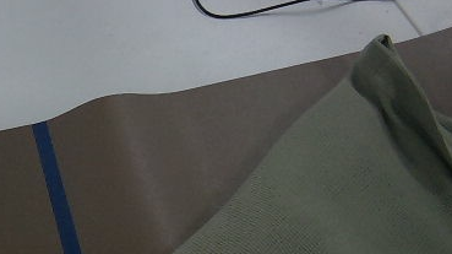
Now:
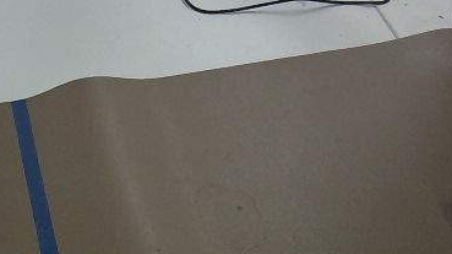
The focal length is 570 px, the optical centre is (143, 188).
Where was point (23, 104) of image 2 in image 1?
[44, 127]
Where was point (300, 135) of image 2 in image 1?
[328, 143]
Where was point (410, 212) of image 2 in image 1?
[448, 218]
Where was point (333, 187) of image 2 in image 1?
[366, 195]
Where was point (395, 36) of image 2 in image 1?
[417, 32]
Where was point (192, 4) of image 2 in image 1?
[207, 10]
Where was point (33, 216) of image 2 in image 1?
[61, 241]
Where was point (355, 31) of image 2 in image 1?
[375, 27]
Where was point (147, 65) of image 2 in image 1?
[165, 75]
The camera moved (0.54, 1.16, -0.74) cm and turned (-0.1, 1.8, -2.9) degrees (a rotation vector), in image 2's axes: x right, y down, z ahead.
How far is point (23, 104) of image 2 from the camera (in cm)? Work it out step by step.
In image 1: (44, 127)
Lens distortion: small
With the camera's turn undone = (44, 127) rotated by (0.1, -1.8, 2.9) degrees = (29, 120)
Disparity in y = 120 - 104 = 16 px
Pixels from centre = 120 - 188 = -68 px
Depth = (focal length * move down - pixels from centre * move ahead) / disparity = (570 * 1.16 - (-68) * (-0.74)) / 16 = (661.2 - 50.32) / 16 = 610.88 / 16 = 38.2 cm
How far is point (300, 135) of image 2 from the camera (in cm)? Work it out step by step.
In image 1: (328, 143)
Lens distortion: small
With the camera's turn undone = (328, 143) rotated by (0.1, -1.8, 2.9) degrees = (310, 151)
Disparity in y = 151 - 135 = 16 px
Pixels from centre = 151 - 188 = -37 px
Depth = (focal length * move down - pixels from centre * move ahead) / disparity = (570 * 1.16 - (-37) * (-0.74)) / 16 = (661.2 - 27.38) / 16 = 633.82 / 16 = 39.6 cm
